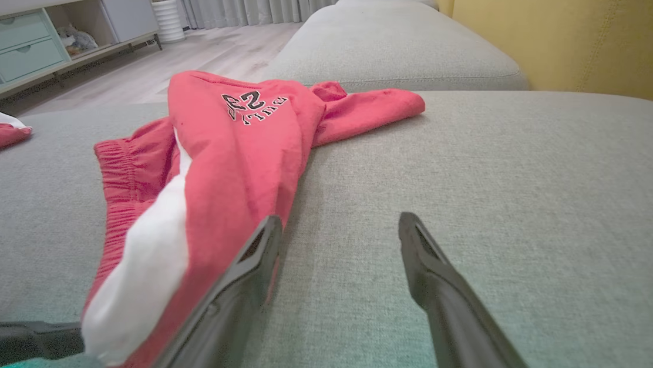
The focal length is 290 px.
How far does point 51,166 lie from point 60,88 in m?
2.438

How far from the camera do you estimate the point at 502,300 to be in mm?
137

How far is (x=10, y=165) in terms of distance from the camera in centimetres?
29.8

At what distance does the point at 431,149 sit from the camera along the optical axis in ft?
0.794

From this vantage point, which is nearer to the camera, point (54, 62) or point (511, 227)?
point (511, 227)

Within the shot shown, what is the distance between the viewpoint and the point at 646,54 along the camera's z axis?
1.331ft

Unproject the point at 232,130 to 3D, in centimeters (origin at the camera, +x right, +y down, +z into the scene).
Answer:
(-6.3, -3.6, 19.7)

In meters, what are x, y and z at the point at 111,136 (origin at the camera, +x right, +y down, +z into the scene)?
(-0.237, -0.053, 0.324)

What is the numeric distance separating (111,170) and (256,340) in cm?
14.8

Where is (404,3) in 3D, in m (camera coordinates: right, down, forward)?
(0.316, -0.731, 1.194)

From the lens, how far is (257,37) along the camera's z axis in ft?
9.264

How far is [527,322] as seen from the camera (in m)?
0.128

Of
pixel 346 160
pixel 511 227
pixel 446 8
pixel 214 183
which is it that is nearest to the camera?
pixel 214 183

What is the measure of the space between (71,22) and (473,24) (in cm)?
282.9

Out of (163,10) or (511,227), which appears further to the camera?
(163,10)

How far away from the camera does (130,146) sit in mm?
202

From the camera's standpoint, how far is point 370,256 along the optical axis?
6.39 inches

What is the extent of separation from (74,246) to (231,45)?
111.68 inches

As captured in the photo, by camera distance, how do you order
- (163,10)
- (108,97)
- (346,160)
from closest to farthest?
(346,160), (108,97), (163,10)

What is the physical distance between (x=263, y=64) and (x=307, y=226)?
2039 mm

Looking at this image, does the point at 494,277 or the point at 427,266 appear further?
the point at 494,277

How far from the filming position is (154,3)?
2.753 meters

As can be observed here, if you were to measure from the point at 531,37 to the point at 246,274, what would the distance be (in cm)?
75.3
